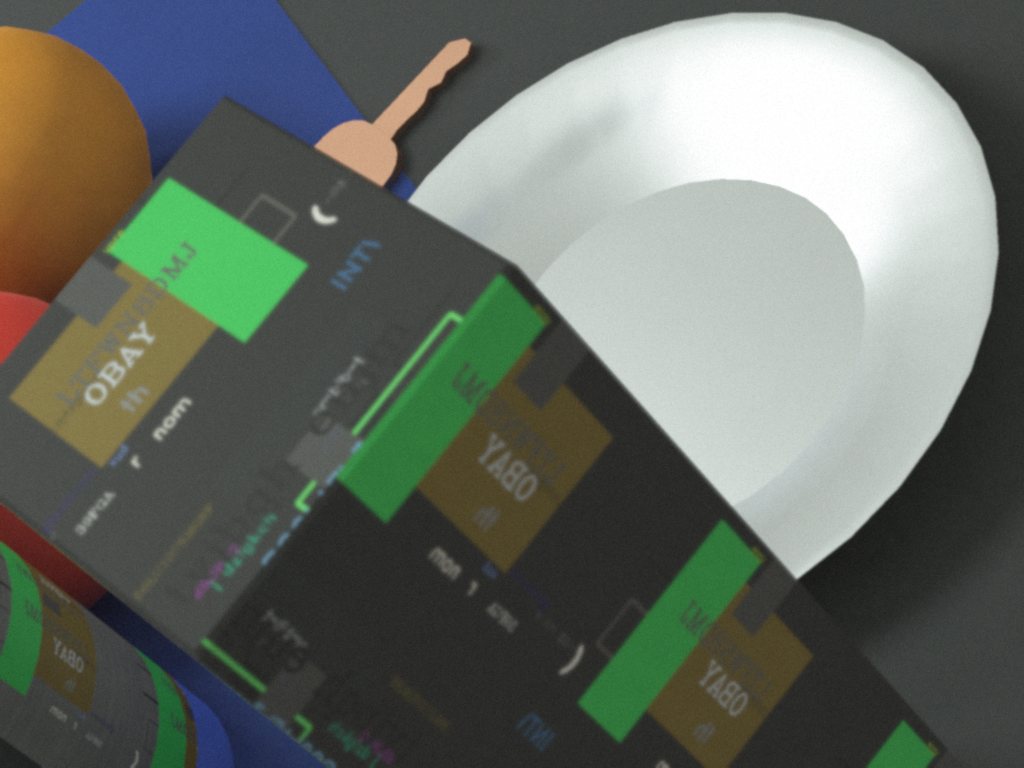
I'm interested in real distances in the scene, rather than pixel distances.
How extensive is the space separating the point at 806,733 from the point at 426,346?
119 millimetres

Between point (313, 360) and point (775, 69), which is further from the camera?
point (775, 69)

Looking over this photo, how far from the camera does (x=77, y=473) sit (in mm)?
443

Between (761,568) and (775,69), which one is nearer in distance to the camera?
(761,568)

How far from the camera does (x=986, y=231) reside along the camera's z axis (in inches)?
25.89

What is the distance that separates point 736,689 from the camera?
19.37 inches

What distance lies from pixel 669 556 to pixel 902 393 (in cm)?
19.4

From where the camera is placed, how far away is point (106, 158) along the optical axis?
30.37 inches

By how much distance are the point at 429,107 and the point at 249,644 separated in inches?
14.88

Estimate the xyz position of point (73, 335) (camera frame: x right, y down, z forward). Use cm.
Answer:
(-6.3, -0.7, 45.8)

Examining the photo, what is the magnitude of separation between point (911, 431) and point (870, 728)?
5.27 inches

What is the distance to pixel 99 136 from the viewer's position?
0.771 meters

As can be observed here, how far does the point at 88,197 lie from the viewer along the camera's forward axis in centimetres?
76.8

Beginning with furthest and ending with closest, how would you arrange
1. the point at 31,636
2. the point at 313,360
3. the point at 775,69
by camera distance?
the point at 775,69, the point at 31,636, the point at 313,360

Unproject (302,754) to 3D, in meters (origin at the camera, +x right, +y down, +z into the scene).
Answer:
(-0.046, 0.081, 0.698)

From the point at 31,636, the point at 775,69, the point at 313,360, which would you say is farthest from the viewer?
the point at 775,69

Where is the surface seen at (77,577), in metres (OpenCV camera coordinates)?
(-0.097, 0.043, 0.715)

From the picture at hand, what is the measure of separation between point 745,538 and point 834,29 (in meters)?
0.252

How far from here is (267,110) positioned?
31.94 inches

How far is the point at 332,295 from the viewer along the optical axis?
0.437 m

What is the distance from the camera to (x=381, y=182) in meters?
0.773

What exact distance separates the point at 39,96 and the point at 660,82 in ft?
0.495
